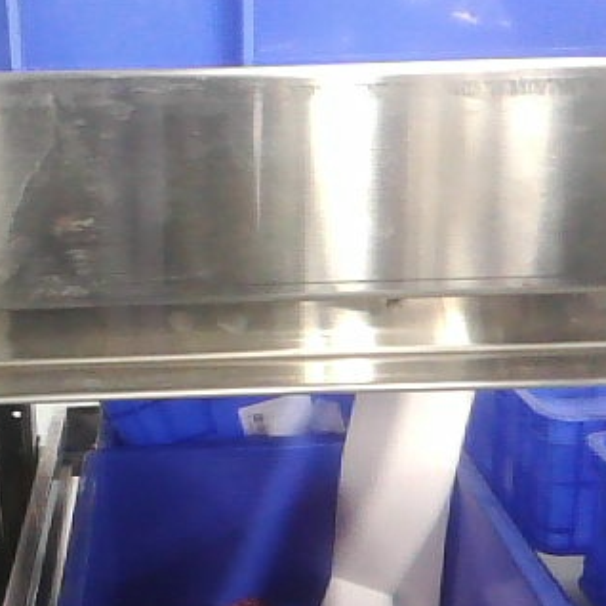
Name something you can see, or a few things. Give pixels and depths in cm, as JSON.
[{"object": "blue crate", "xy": [536, 444], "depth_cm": 101.3}, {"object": "blue bin with red bag", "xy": [153, 528], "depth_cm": 90.7}]
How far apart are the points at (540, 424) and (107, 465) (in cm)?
46.6
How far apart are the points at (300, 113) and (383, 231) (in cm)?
4.3
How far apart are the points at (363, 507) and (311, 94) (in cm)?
67.9
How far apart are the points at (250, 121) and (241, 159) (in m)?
0.011
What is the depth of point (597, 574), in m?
0.917
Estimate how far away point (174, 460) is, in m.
0.897
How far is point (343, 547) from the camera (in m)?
0.903
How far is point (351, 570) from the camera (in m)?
0.907
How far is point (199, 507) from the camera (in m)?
0.900
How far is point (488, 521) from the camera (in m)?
0.765
